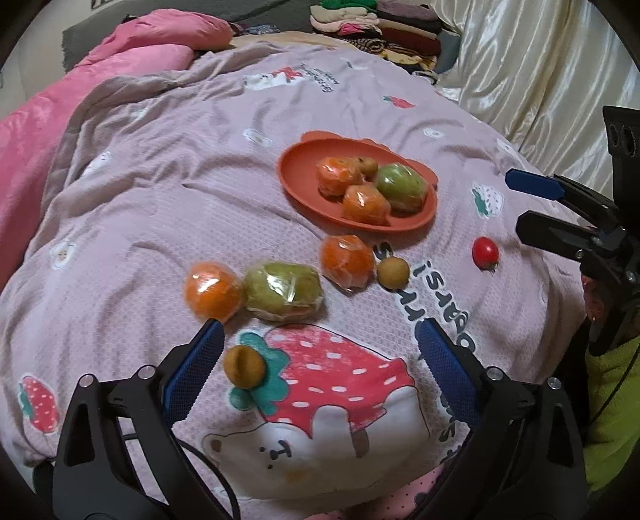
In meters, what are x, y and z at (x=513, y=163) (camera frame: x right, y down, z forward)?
(0.366, -0.176, 0.334)

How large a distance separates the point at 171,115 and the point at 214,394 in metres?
0.39

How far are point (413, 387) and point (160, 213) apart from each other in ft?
0.82

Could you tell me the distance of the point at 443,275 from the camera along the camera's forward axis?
194mm

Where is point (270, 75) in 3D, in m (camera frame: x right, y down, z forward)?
(-0.104, -0.384, 0.412)

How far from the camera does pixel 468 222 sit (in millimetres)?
228

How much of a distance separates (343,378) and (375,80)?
2.012 ft

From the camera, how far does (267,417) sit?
0.411 feet

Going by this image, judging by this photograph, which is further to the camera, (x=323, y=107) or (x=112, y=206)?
(x=323, y=107)

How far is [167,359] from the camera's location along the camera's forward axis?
0.07 metres

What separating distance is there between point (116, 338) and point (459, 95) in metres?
1.67

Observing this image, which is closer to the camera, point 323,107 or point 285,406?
point 285,406

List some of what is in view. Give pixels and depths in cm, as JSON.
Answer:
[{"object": "little brown ball", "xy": [393, 273], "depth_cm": 17.6}, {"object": "small brown fruit", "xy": [244, 366], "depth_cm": 13.0}, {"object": "tomato", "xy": [485, 252], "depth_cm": 19.8}, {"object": "pink bed cover", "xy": [160, 192], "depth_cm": 20.9}, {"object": "green fruit", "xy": [283, 291], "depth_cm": 14.3}, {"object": "plate", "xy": [304, 188], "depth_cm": 22.4}]

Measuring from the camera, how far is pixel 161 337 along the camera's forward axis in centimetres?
13.7

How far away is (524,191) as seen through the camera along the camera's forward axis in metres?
0.15

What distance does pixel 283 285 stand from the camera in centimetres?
14.5

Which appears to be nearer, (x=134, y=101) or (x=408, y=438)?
(x=408, y=438)

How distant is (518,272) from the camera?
0.658 ft
